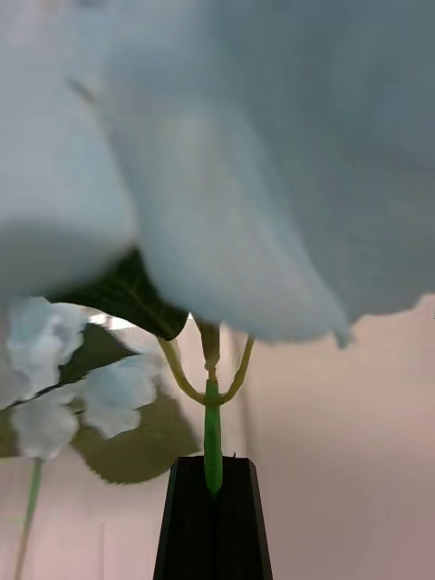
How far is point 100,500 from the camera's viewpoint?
0.296 metres

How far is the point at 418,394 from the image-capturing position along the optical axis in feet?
1.080

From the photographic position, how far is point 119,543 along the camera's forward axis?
0.284 metres

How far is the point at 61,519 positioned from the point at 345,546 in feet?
0.769

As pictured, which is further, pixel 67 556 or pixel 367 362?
pixel 367 362

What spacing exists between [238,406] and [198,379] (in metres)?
0.045

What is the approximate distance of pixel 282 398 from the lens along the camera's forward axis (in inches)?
13.02

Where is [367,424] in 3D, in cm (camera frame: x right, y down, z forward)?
(13.8, 12.2, 32.1)

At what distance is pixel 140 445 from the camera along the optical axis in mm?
307

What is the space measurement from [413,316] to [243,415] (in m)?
0.198

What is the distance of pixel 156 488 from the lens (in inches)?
11.83

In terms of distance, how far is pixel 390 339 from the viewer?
1.145ft

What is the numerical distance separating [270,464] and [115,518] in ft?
0.450

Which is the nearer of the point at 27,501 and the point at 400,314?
the point at 27,501

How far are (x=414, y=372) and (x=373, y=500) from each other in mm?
121

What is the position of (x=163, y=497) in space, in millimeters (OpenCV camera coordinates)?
(-44, 176, 299)

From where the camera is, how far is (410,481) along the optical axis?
0.994 feet

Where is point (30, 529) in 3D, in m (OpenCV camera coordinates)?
(-0.152, 0.197, 0.288)

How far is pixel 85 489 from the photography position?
0.299 metres

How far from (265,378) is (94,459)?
166mm
